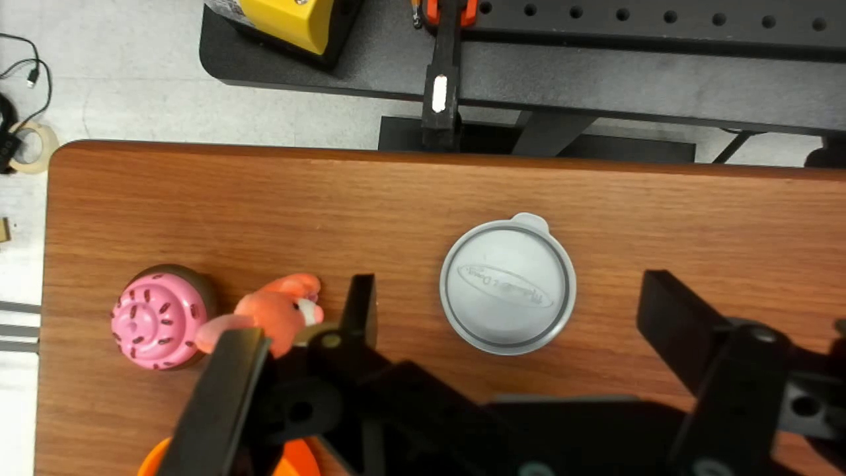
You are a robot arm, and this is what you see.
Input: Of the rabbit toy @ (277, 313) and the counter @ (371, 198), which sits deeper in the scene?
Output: the counter
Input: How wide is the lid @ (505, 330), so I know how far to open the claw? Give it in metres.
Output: about 0.068 metres
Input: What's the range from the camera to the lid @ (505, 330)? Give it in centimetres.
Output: about 25.0 centimetres
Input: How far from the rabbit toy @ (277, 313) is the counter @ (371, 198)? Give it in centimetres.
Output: about 8.5 centimetres
